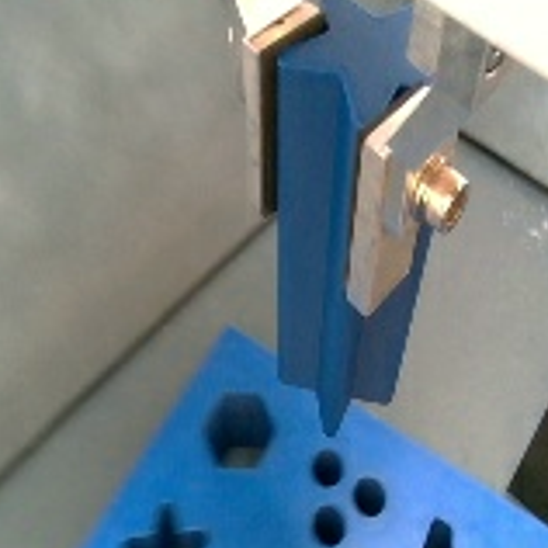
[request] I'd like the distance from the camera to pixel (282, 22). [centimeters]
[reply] The distance from the camera to pixel (282, 22) is 13.8 cm.
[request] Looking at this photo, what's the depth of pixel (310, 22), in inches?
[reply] Pixel (310, 22) appears at a camera distance of 5.6 in.
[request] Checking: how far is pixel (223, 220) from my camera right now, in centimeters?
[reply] Along the camera's viewing axis, pixel (223, 220) is 45.3 cm out.
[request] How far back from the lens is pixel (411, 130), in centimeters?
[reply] The depth of pixel (411, 130) is 11.4 cm.
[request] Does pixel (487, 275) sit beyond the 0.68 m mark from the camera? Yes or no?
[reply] no
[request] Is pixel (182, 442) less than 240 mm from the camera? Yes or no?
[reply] no
